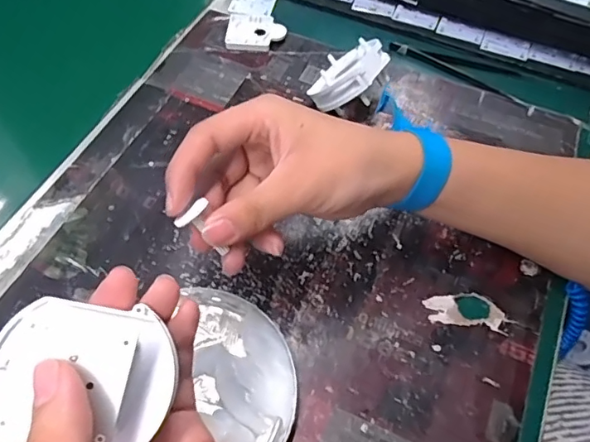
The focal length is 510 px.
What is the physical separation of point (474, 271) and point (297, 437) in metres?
0.167

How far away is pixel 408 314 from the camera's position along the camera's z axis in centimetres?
34.2

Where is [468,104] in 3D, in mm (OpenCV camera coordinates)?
(154, -103, 448)

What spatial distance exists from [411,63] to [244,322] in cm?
29.3

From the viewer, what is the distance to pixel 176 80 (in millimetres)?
458

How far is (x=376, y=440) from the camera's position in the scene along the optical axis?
0.990 ft

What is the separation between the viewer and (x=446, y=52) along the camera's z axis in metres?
0.477

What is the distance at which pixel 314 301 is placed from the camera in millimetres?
347

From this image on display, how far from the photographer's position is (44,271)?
358mm

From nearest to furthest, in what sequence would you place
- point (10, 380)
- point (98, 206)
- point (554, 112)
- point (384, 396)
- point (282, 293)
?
point (10, 380)
point (384, 396)
point (282, 293)
point (98, 206)
point (554, 112)

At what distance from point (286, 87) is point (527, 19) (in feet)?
0.743

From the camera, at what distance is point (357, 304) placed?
0.347 meters

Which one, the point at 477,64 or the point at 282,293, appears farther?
the point at 477,64

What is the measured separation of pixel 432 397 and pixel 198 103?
302 millimetres

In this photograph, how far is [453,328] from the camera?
339mm

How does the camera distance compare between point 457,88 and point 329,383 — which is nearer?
point 329,383

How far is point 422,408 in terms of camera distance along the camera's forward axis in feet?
1.020

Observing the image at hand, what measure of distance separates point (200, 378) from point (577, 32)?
0.425m

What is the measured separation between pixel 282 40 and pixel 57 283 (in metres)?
0.295

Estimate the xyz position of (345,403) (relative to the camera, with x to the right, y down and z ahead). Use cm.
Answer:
(3.2, 11.2, 31.2)

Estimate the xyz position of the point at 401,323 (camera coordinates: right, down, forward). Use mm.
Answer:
(71, 68, 339)

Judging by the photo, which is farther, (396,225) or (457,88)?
(457,88)

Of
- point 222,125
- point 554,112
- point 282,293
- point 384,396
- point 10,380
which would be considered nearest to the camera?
point 10,380
